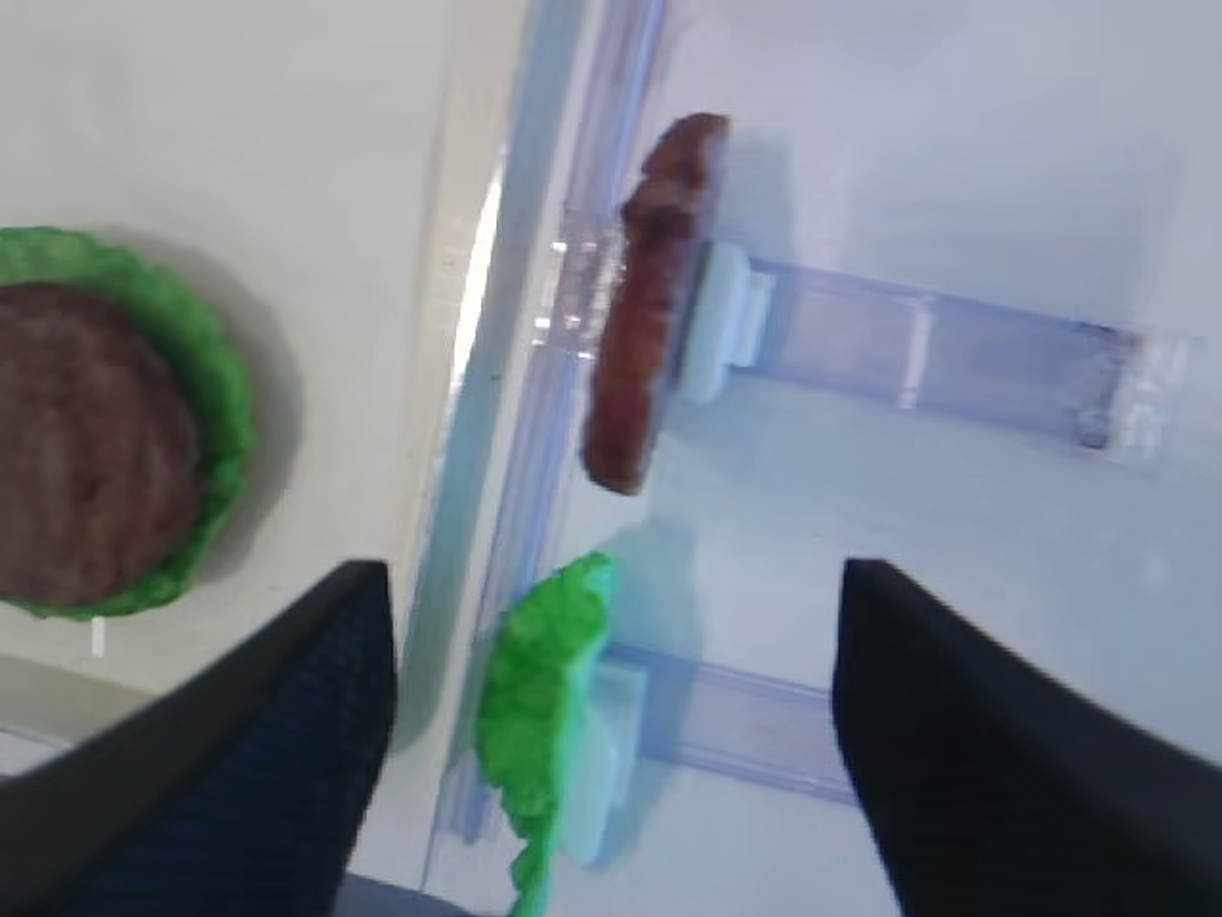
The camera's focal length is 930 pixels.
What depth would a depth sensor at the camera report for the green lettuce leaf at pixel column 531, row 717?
285 millimeters
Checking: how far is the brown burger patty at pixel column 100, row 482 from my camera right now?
252 millimeters
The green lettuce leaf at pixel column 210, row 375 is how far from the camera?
273 millimeters
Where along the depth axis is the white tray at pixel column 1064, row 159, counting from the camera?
257 millimeters
